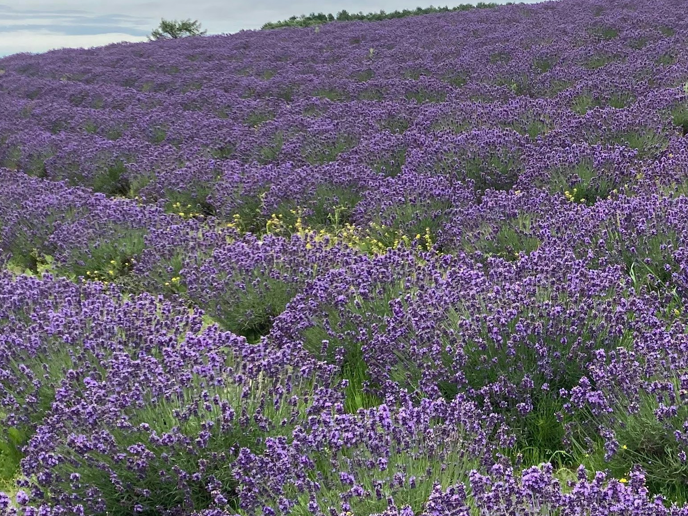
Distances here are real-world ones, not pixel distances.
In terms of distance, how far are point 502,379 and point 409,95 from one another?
9198 millimetres

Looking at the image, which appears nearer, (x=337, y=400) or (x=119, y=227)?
(x=337, y=400)

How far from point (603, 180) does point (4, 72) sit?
23000 millimetres

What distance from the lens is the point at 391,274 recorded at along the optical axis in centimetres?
561

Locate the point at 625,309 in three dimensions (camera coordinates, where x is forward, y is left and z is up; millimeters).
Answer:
(4550, -1376, -249)

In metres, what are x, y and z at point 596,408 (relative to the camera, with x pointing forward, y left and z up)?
(3.95, -1.06, -0.63)

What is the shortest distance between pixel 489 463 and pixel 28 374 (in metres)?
2.51

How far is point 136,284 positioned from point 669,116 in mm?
5073

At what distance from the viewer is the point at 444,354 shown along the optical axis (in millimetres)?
4536

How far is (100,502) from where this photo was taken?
165 inches

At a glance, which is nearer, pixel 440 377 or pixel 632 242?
pixel 440 377

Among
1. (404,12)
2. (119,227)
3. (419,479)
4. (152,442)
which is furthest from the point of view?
(404,12)

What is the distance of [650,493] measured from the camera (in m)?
3.70

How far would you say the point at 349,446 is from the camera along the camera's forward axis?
12.1 feet

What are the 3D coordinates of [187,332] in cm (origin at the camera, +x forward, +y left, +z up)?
(570, 87, -41)

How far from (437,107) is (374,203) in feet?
12.0

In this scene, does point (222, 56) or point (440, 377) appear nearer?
point (440, 377)

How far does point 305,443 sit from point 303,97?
1148 centimetres

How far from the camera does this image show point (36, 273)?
29.6 feet

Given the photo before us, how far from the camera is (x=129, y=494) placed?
425 cm

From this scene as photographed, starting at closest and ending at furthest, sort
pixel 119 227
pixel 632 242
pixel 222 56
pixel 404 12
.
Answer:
pixel 632 242
pixel 119 227
pixel 222 56
pixel 404 12

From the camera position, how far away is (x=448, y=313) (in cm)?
476

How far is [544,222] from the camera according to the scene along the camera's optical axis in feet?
20.4
